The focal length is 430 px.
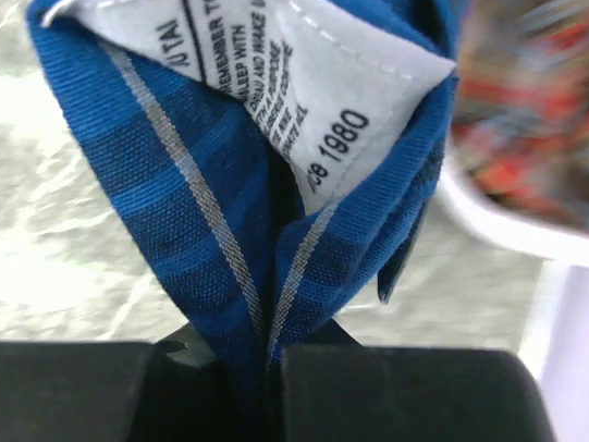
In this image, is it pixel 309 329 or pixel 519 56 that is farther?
pixel 519 56

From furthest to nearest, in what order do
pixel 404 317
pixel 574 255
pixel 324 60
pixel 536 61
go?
pixel 404 317 → pixel 536 61 → pixel 574 255 → pixel 324 60

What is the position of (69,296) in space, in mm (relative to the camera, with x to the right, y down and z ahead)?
(-185, 62, 347)

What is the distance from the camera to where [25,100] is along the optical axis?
31.5cm

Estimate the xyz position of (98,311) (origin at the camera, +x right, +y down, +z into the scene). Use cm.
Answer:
(-16.4, 7.6, 35.5)

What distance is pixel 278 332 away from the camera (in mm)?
81

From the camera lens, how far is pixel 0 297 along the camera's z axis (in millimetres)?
333

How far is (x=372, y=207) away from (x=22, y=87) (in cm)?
33.6

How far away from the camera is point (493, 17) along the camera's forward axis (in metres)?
0.37

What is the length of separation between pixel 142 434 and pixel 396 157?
6.2 cm

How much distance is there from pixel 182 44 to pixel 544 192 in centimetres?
35.4

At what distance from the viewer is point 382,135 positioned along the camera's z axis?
0.266 ft

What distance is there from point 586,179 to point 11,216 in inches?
18.48

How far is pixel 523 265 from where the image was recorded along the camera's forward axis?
465 millimetres

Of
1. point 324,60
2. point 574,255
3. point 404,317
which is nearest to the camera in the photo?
point 324,60

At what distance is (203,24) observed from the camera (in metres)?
0.07

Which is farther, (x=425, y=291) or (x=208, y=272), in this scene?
(x=425, y=291)

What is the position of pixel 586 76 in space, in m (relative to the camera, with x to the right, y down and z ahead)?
(0.255, -0.126, 0.372)

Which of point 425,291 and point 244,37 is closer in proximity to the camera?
point 244,37

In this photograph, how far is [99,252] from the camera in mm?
347

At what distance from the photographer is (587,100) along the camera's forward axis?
0.37m

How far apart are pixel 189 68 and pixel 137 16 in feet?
0.04
